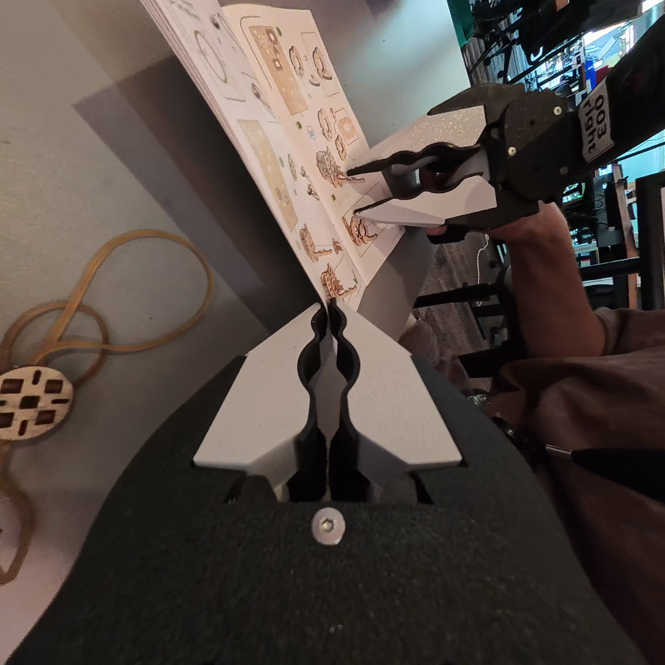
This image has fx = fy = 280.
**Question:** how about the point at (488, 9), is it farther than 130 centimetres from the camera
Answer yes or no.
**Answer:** yes

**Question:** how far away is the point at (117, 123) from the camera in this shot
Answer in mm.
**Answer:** approximately 108 millimetres

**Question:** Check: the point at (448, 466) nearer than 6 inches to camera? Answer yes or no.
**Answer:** yes

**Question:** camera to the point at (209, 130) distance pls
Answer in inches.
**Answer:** approximately 5.3 inches

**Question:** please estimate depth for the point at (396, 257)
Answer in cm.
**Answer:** approximately 24.8 centimetres

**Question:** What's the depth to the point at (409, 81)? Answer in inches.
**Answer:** approximately 11.3 inches

